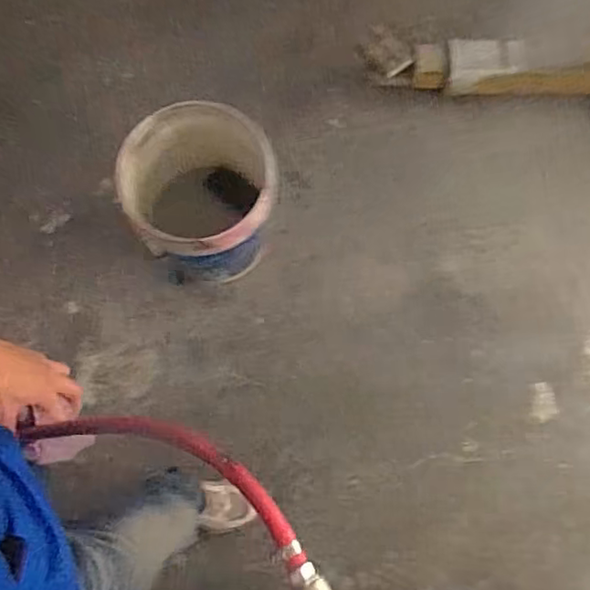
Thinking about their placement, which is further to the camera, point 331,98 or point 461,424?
point 331,98

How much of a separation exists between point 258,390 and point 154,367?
267mm

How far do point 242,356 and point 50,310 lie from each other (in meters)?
0.516

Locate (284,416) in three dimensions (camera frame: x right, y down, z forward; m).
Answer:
(-0.026, 0.301, 1.483)

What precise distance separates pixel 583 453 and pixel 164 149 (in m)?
1.230

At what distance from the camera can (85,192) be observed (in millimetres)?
1624

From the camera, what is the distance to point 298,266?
5.189 ft

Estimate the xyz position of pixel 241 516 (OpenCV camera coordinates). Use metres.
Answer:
(-0.120, 0.498, 1.349)

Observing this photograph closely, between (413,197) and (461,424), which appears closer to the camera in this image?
(461,424)

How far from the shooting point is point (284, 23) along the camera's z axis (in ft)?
5.242

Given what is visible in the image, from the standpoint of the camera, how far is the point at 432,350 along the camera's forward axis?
1.519 meters

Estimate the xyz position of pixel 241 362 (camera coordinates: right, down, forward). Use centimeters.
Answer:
(-13.5, 17.0, 151.8)

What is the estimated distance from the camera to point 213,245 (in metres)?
1.196

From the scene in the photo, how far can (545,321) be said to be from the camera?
1549 millimetres

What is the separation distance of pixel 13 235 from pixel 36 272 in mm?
135

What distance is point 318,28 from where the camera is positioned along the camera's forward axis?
1622 mm

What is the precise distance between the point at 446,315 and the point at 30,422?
44.62 inches

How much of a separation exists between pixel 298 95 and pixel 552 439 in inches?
43.32

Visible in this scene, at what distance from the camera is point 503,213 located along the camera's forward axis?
5.339ft

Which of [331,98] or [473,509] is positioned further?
[331,98]

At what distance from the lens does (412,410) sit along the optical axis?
1.480 meters
